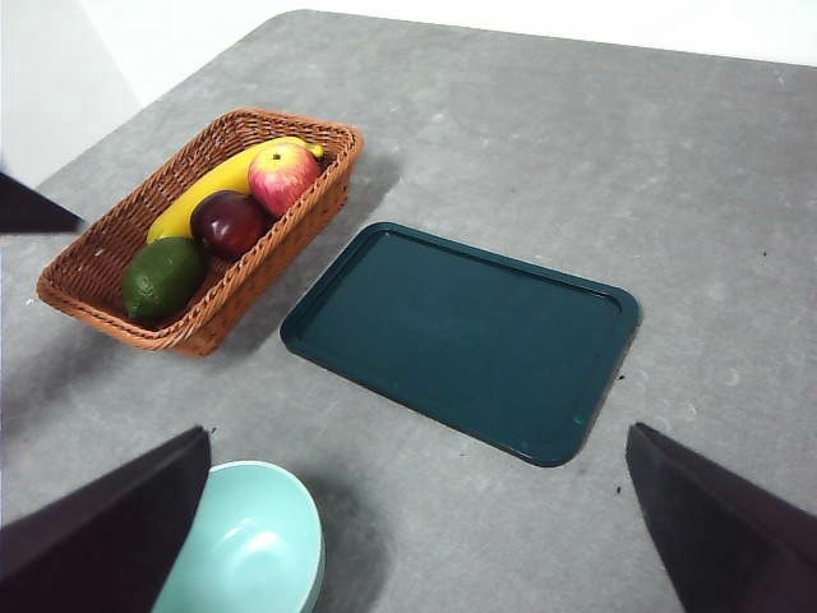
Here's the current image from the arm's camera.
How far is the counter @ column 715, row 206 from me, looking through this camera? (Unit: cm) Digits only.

51.0

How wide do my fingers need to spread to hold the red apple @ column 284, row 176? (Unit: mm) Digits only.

67

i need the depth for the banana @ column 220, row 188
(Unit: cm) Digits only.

57.8

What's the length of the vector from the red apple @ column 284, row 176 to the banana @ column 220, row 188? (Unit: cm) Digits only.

8.5

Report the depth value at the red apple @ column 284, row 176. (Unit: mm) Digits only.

535

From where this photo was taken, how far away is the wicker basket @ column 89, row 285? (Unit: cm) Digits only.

54.6

